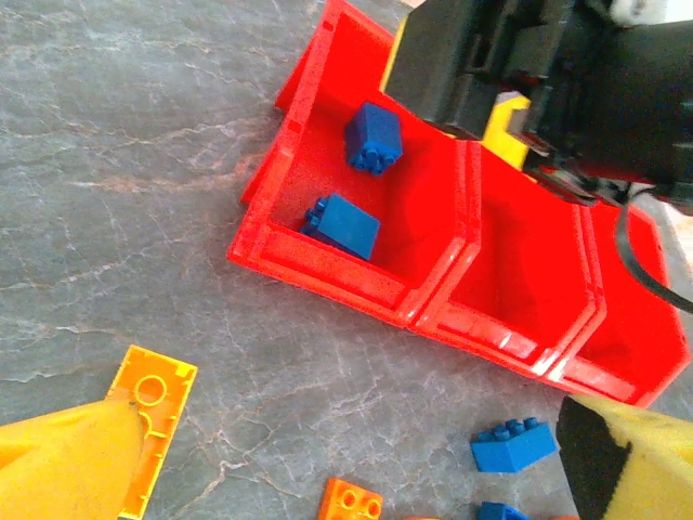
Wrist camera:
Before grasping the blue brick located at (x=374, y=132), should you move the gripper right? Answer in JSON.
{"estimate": true}

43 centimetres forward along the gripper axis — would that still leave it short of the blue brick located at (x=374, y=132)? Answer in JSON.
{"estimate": false}

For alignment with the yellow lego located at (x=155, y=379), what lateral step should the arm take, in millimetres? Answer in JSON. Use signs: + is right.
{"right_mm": -87}

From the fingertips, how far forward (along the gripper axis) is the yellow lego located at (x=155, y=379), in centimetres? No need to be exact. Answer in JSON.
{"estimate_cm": 8}

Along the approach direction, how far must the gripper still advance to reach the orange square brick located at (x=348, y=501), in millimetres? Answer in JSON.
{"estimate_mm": 80}

